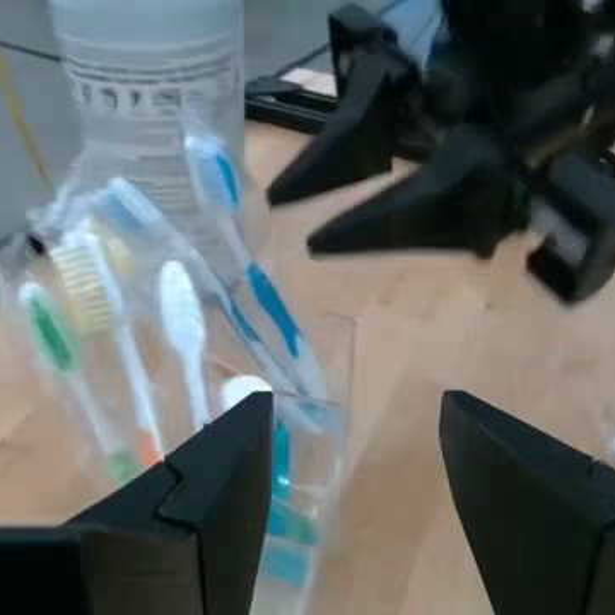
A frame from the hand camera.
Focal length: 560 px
Projected onto the approach axis, the distance from the fingertips to the toothbrush near column 180, row 304 comes to 0.070 m.
The arm's lateral step to align the jaws with the toothbrush near column 180, row 304 is 0.050 m to the left.
